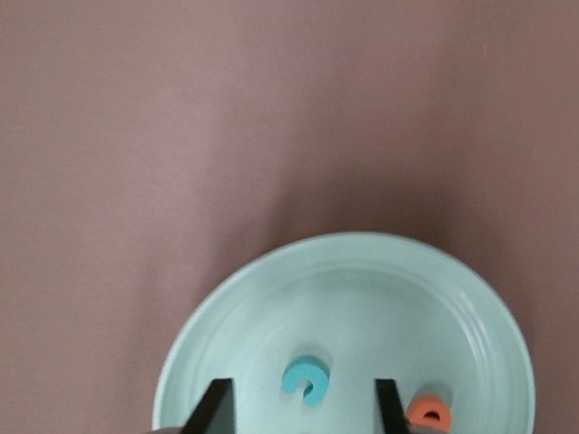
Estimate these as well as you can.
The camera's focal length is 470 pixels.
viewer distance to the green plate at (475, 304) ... 9.8 in
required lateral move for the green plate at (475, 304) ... Right
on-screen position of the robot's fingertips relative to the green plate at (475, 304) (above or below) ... Below
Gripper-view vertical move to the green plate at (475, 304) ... Up
